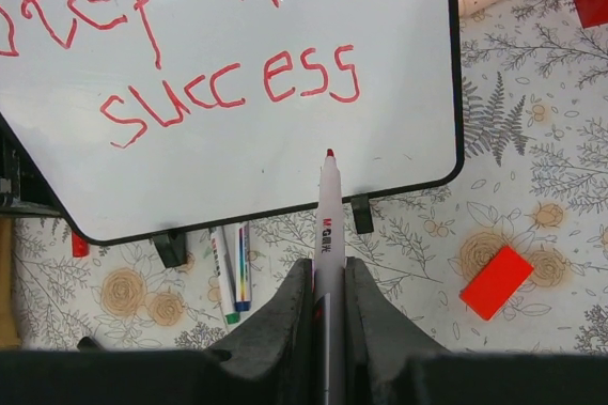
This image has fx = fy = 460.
Tracing a straight line with your finger from the marker seen at (216, 233) toward the red block seen at (499, 279), do you move left or right?
right
Switching this landscape shot to portrait by rotating it 90 degrees to the right, is the red block seen at (499, 279) below or above the marker seen at (216, 233)?
below
If the whiteboard seen at (178, 71) is the target, which direction of camera turn would worsen the aim, left or right?
right
If a spotlight crossed the photo starting at the left edge, would it light the whiteboard seen at (178, 71) after or before lighting the centre?
before
